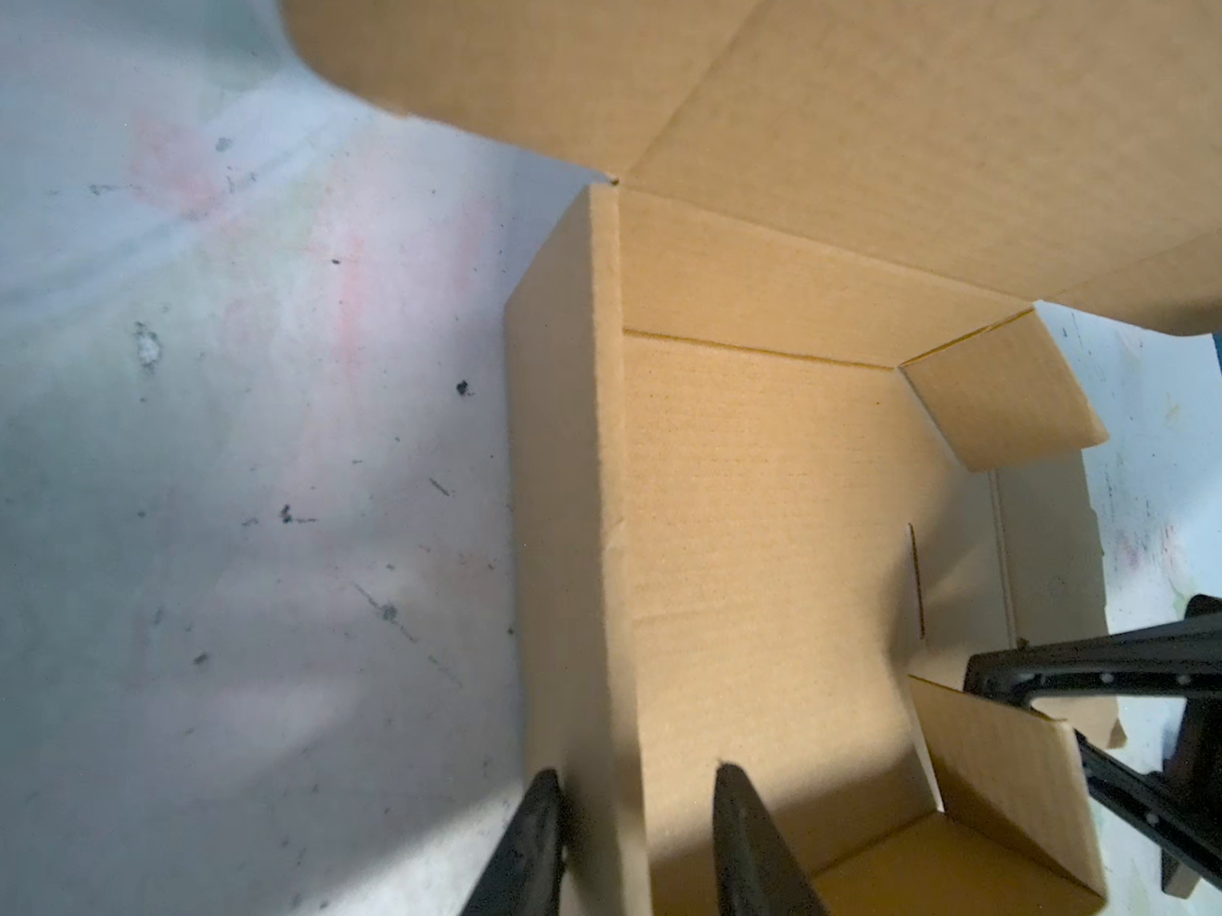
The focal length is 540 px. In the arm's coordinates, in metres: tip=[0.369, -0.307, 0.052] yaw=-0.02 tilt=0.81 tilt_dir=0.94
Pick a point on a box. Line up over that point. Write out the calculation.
Box: at (895, 145)
Where the gripper would land: (562, 725)
Offset right in the picture: about 0.014 m
Offset up in the picture: about 0.089 m
Picture right, in the arm's axes = (cos(yaw), sin(yaw)) = (cos(-0.02), sin(-0.02)) = (1.000, -0.020)
Picture up, in the arm's axes = (-sin(yaw), cos(yaw)) = (0.020, 1.000)
Move = offset right * picture right + offset up * picture up = 0.014 * (1.000, -0.020) + 0.089 * (0.020, 1.000) = (0.016, 0.089) m
Target = tip + move = (0.369, -0.307) + (0.016, 0.089) = (0.385, -0.218) m
Distance to move = sqrt(0.016^2 + 0.089^2) = 0.090 m
Lined up before moving (within 0.02 m)? 0.090 >= 0.02, so no
